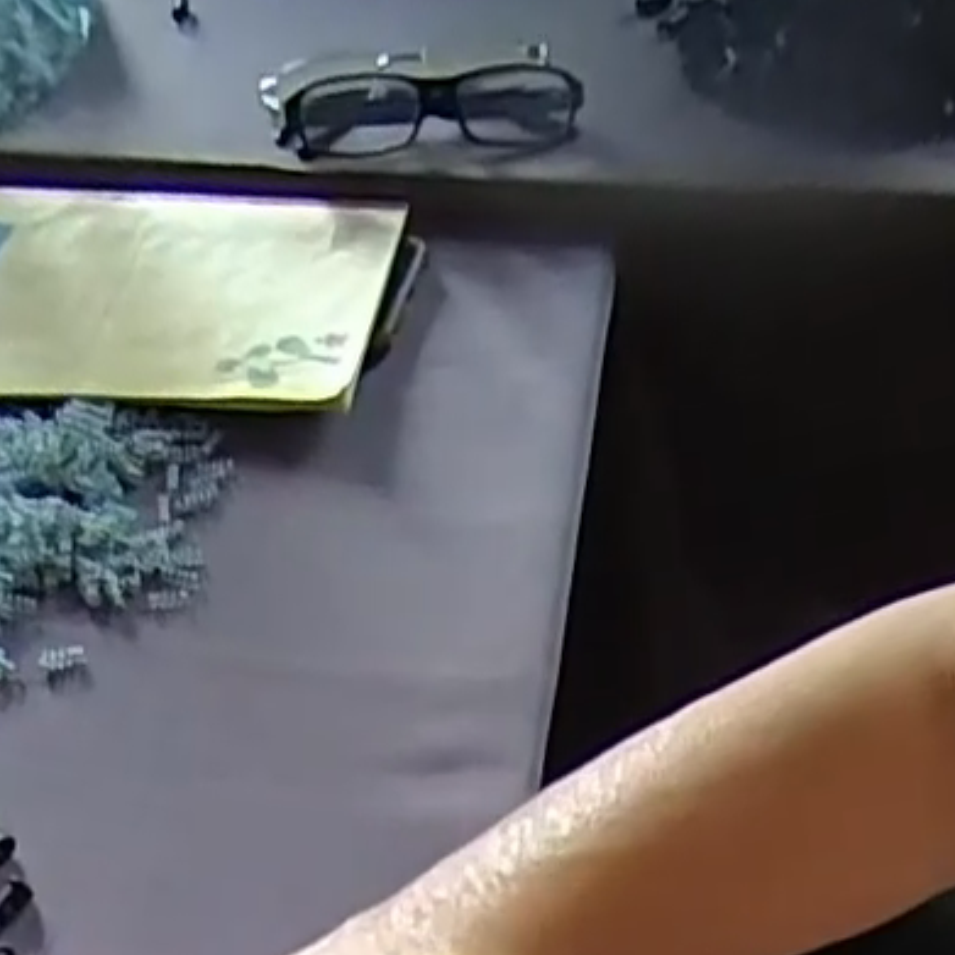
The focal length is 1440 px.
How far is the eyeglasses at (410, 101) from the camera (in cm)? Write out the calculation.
Edges: (276, 117), (583, 101)
Physical size ~ 13.4 cm
Size in the image = sqrt((583 - 276)**2 + (117 - 101)**2) = 307 px
Depth = focal length * physical size / size in the image = 1440 * 13.4 / 307 = 62.9 cm
